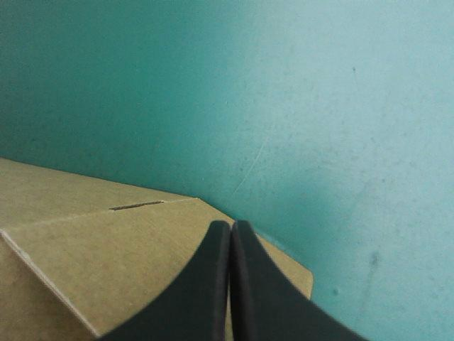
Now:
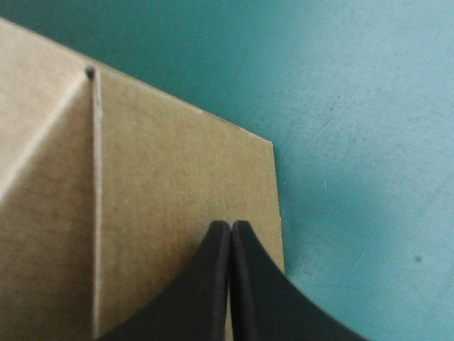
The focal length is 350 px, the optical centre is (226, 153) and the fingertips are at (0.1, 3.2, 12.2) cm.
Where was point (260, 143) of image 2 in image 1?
[187, 203]
